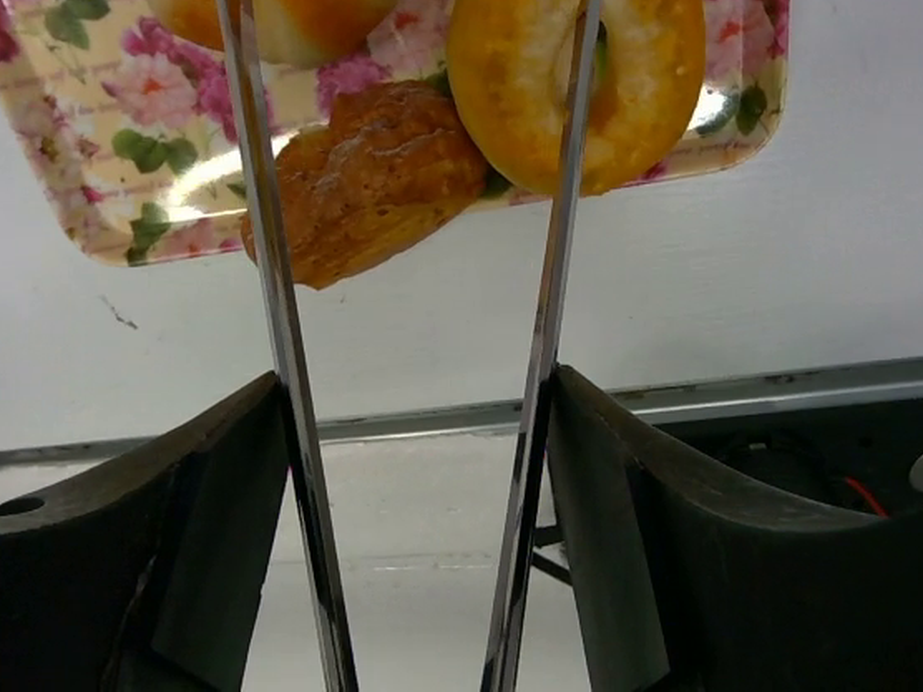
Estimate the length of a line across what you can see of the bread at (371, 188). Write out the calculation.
Actual span: about 5.9 cm
Edge pixels: (332, 116), (405, 248)
Span in pixels = sqrt((405 - 332)^2 + (248 - 116)^2) = 151 px
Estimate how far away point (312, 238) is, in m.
0.246
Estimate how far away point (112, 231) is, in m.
0.294
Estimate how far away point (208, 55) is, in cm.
25.5
